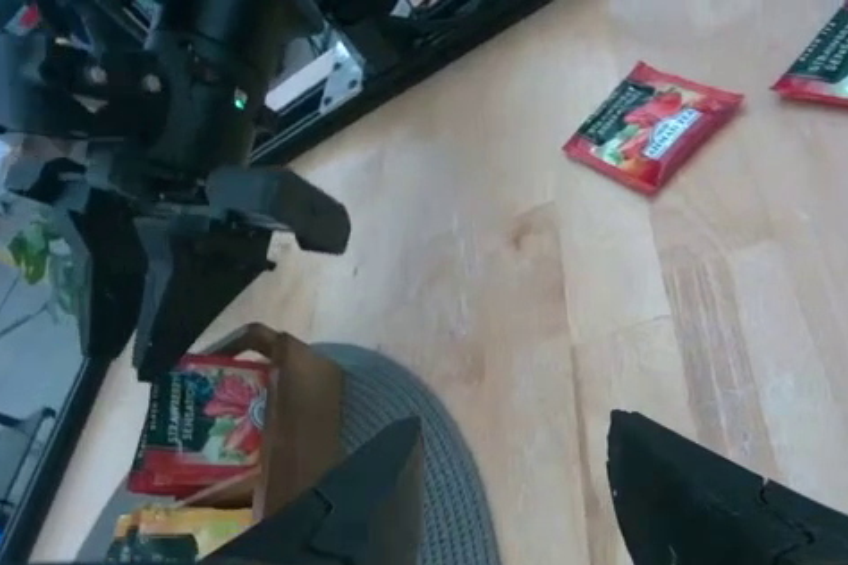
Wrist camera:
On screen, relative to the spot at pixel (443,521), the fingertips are higher.
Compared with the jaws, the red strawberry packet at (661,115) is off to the right.
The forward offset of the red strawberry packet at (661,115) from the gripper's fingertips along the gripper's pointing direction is 224 millimetres.
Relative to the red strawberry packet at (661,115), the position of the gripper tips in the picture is lower.
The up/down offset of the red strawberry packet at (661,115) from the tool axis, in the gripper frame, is 57 millimetres up.
